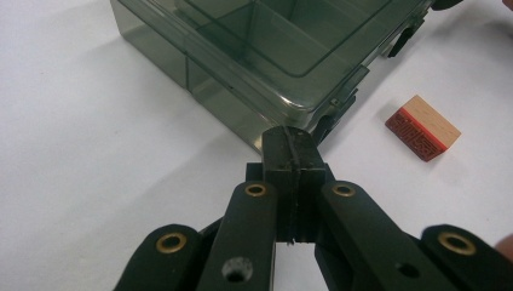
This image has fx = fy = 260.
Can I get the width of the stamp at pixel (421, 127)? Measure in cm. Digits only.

3.4

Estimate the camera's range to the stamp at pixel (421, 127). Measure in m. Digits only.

0.153

